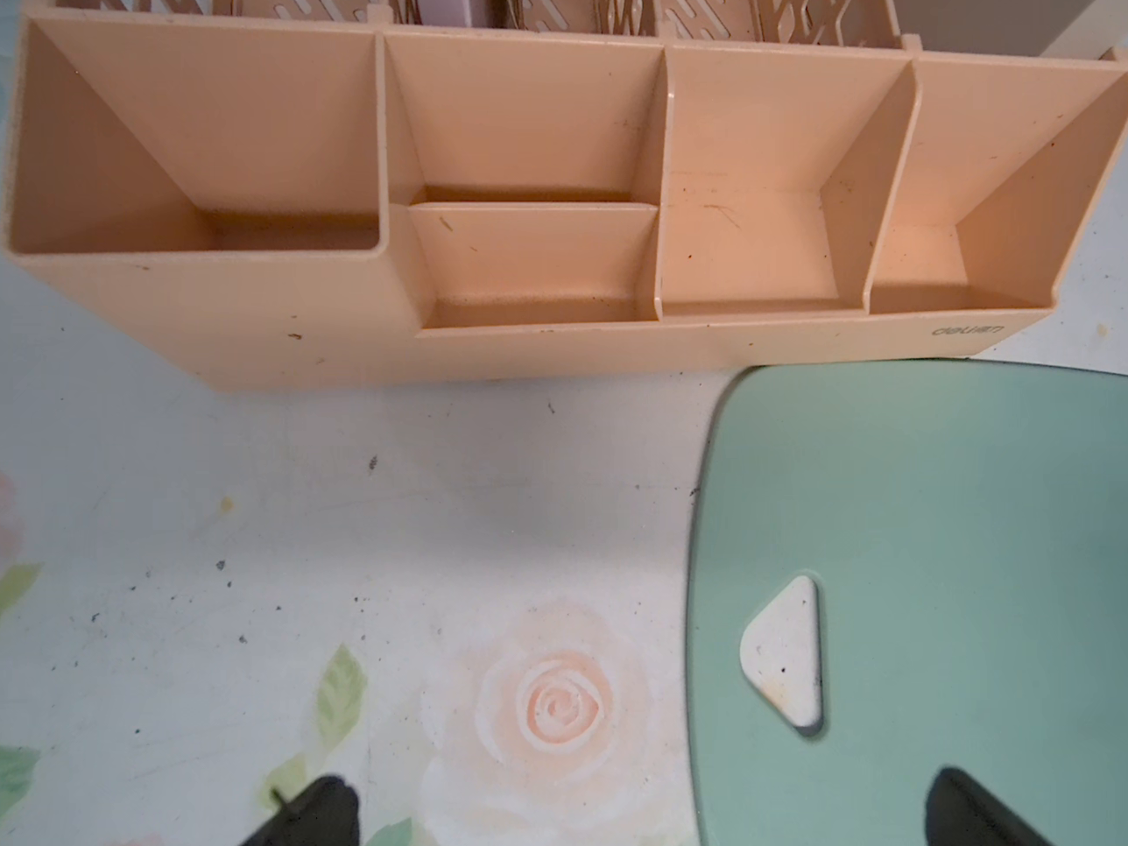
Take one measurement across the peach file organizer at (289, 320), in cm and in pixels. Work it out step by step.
True span ≈ 32.9 cm
Opposite edges: (10, 137), (1123, 137)
Apparent span = 1123 − 10 = 1113 px
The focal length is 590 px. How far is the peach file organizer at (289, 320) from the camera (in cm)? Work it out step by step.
Distance = focal length × true span ÷ apparent span = 590 × 32.9 ÷ 1113 = 17.4 cm
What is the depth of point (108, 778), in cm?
19.2
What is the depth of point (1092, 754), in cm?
24.8
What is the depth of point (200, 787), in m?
0.20
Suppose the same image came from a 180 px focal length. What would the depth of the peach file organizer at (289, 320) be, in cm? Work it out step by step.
Distance = focal length × true span ÷ apparent span = 180 × 32.9 ÷ 1113 = 5.3 cm
